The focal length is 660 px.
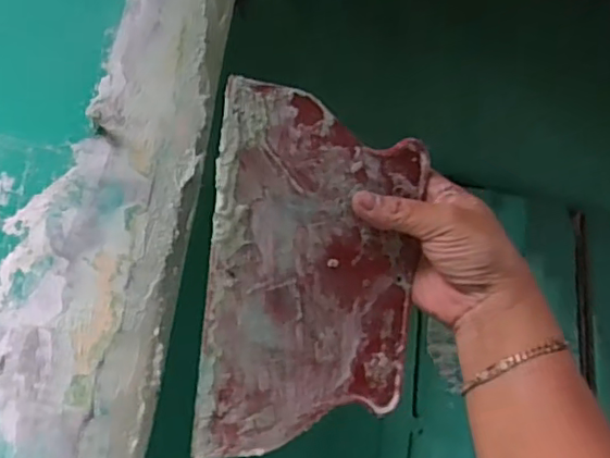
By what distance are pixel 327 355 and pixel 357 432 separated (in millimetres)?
271

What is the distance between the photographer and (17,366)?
349 mm

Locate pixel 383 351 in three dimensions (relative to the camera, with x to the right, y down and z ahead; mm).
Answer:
(52, 81, 433)

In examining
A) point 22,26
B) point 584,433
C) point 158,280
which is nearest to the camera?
point 584,433

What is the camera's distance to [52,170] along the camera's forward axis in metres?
0.394

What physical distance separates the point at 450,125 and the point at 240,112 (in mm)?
503

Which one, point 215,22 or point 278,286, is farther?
point 215,22

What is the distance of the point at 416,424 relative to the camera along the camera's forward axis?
2.188 feet

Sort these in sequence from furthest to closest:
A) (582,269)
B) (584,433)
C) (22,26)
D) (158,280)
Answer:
(582,269)
(22,26)
(158,280)
(584,433)

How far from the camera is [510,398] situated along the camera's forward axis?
0.358 metres

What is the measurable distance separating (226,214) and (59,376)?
0.125 metres

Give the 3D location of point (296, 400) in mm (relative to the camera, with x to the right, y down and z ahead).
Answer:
(-5, 105, 400)

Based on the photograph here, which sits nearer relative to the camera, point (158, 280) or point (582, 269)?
point (158, 280)

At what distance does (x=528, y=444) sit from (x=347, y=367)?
12.1 centimetres

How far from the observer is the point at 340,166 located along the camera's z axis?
40.7 centimetres

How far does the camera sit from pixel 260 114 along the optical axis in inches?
14.81

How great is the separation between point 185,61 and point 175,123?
0.048 m

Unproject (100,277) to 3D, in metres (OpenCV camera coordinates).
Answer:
(-0.117, 0.028, 0.374)

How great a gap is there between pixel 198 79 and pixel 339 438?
1.241 feet

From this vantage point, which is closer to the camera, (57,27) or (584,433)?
(584,433)

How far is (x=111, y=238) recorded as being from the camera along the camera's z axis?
0.385 meters

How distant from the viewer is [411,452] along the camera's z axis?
659 mm

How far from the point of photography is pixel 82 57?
1.408 feet
